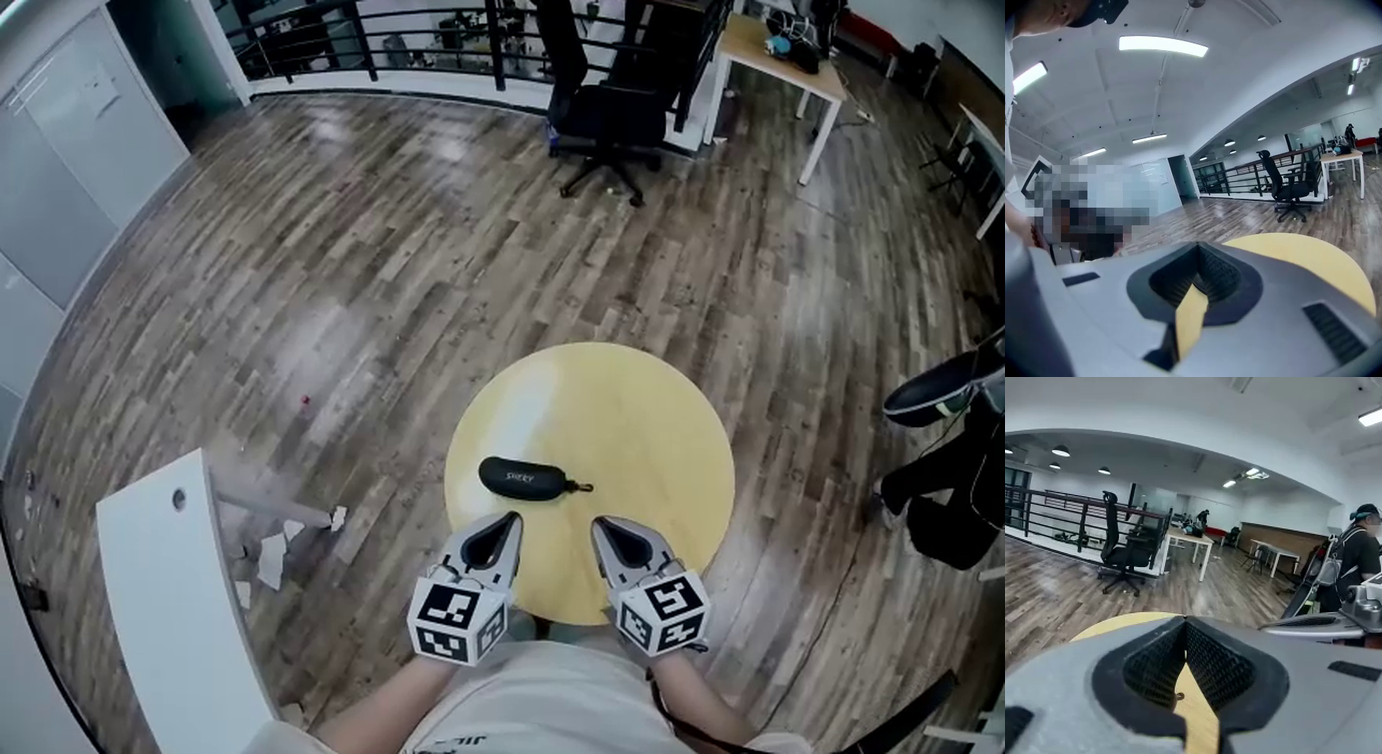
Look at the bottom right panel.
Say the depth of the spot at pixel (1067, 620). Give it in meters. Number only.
1.20
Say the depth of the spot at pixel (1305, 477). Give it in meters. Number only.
2.37
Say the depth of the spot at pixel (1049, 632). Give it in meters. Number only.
1.00
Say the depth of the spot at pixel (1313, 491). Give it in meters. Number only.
2.54
